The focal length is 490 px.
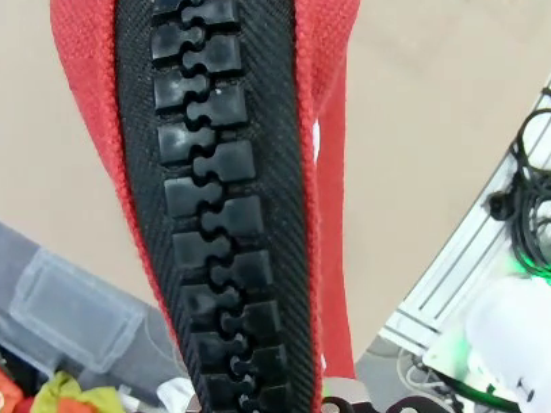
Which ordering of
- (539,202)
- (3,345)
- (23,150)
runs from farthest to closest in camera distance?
(3,345)
(539,202)
(23,150)

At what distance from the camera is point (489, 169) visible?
45.3 centimetres

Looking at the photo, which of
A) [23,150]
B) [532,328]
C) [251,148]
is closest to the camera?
[251,148]

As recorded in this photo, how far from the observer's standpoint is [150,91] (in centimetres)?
6.6

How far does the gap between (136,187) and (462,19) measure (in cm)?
42.6

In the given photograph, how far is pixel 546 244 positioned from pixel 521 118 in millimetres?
253

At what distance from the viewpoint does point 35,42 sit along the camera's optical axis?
395 mm

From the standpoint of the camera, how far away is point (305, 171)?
0.225 ft

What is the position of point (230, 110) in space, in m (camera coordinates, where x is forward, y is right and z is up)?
(0.064, -0.006, 0.013)

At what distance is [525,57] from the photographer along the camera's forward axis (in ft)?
1.382

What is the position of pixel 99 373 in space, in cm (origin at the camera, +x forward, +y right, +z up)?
(154.2, -60.0, -57.1)

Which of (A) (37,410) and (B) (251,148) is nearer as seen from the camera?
(B) (251,148)

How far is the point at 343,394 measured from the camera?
0.390ft

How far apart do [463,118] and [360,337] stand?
246mm

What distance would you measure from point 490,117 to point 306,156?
0.429 meters

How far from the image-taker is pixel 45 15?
15.29 inches

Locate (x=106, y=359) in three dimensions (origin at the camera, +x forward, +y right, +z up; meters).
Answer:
(1.530, -0.566, -0.515)

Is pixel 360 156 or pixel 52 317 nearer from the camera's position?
pixel 360 156

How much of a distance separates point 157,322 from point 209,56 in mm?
1530

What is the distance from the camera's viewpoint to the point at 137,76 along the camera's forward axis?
6.7 cm

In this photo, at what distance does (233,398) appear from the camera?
7.5cm

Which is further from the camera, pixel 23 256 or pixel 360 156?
pixel 23 256

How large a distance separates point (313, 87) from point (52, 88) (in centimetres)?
40.3
